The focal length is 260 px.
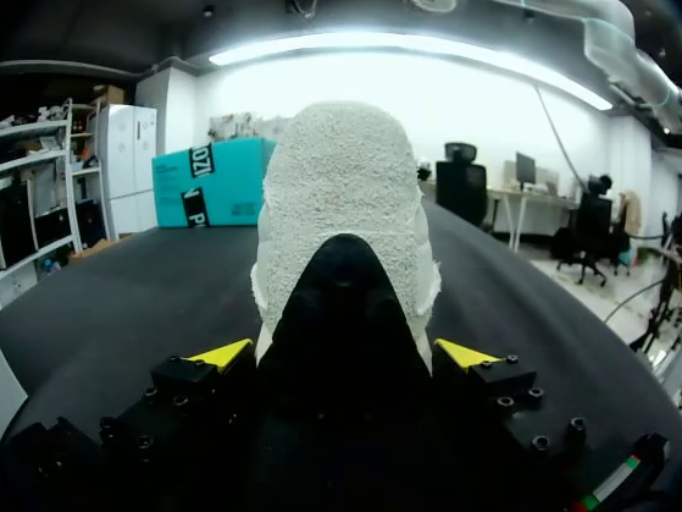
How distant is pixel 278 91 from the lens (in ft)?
9.25

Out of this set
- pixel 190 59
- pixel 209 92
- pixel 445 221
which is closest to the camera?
pixel 445 221

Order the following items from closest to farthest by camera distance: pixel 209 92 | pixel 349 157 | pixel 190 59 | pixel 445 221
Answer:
pixel 349 157 < pixel 445 221 < pixel 190 59 < pixel 209 92

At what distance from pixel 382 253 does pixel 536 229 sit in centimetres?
391.9

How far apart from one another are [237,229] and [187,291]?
0.24m

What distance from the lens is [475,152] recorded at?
1.70m

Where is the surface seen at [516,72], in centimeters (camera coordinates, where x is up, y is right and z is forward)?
(259.6, 247.6, 230.0)

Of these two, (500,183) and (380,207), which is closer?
(380,207)

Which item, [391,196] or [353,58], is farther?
[353,58]

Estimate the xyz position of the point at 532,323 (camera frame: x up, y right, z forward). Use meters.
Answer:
(-0.050, 0.141, 0.147)

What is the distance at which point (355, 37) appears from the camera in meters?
2.15

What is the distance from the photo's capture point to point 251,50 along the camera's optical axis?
227.6cm

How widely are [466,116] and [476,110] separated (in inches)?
7.30

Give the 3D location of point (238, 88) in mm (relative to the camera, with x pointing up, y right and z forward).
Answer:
(2330, -1441, 2843)

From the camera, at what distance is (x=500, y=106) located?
2519mm

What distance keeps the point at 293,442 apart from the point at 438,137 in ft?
10.94

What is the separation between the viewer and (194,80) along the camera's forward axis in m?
2.77

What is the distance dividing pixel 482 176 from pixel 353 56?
2312mm

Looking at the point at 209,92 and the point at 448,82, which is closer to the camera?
the point at 448,82

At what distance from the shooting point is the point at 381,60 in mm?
2559

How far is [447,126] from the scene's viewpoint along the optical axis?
2.73 metres

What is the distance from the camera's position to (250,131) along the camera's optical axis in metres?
3.02

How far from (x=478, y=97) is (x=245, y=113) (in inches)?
122.67
